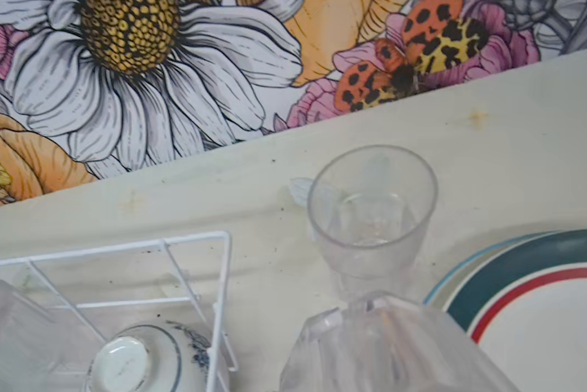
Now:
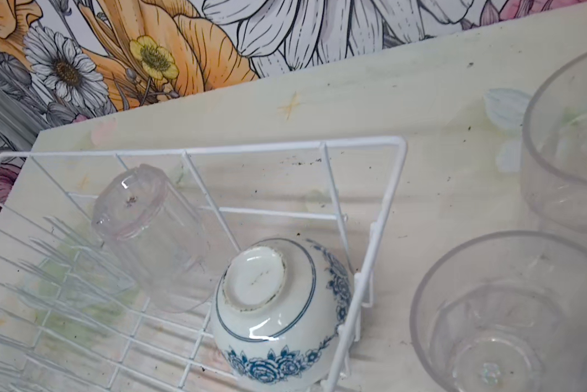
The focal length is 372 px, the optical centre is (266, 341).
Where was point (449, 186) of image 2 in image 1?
[278, 255]
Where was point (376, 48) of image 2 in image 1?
[199, 150]
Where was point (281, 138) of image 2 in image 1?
[128, 230]
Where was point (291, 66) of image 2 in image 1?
[126, 168]
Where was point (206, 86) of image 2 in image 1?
[44, 189]
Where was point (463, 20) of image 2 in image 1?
[262, 128]
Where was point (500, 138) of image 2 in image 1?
[307, 214]
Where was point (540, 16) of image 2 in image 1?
[315, 125]
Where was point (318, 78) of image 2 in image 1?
[153, 177]
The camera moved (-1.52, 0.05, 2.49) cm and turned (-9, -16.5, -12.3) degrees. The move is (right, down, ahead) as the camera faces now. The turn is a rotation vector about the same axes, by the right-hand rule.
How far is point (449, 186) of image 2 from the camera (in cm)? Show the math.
In image 1: (278, 255)
Lens distortion: small, but non-square pixels can throw off triangulation
Depth by eye: about 29.7 cm
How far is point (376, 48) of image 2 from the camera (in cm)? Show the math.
In image 1: (199, 150)
Lens distortion: small, but non-square pixels can throw off triangulation
Depth by eye: about 40.1 cm
